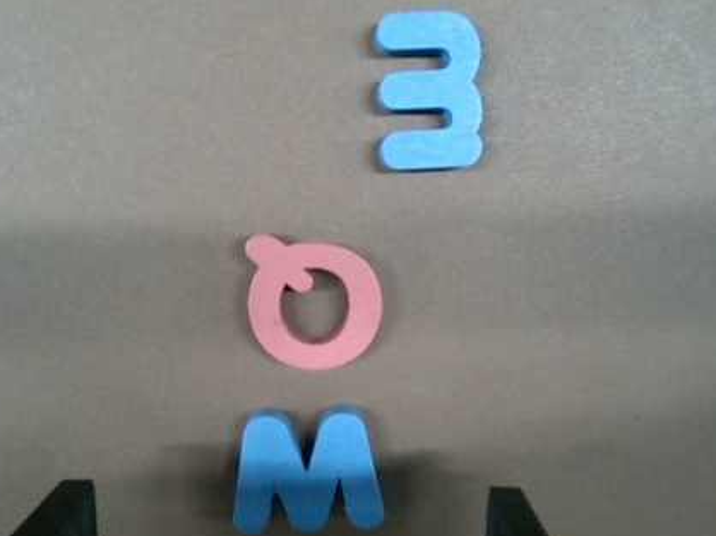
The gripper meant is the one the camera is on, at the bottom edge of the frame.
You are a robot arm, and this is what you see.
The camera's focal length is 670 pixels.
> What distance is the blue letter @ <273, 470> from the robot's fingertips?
1.3 centimeters.
